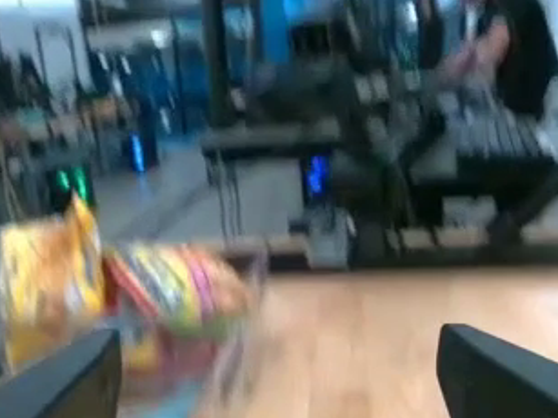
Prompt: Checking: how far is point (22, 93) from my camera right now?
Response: 483 centimeters.

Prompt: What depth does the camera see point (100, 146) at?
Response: 501 centimeters.

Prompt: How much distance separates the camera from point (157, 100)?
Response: 508 centimeters.

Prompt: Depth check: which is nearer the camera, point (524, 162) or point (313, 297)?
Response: Point (313, 297).

